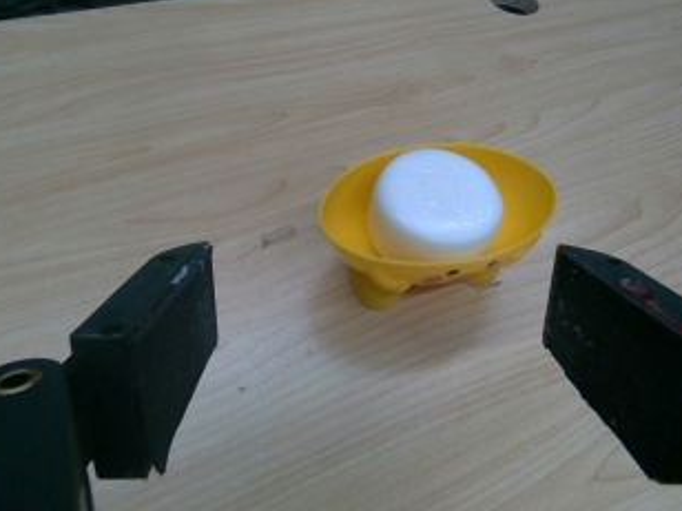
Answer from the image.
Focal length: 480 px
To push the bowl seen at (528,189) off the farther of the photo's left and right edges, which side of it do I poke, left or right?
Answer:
right
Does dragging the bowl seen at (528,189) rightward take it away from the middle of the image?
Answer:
yes
